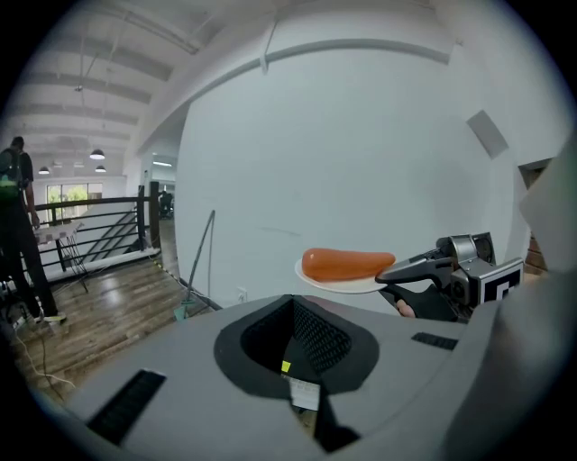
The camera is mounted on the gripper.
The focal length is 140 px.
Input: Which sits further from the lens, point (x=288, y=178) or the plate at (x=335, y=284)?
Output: point (x=288, y=178)
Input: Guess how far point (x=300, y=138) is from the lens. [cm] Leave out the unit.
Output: 61.2
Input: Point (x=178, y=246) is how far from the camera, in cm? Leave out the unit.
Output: 122.3
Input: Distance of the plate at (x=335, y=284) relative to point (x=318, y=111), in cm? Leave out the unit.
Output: 77.7
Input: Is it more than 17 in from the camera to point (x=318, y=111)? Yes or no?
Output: yes
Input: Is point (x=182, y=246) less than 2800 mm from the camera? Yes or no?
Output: yes
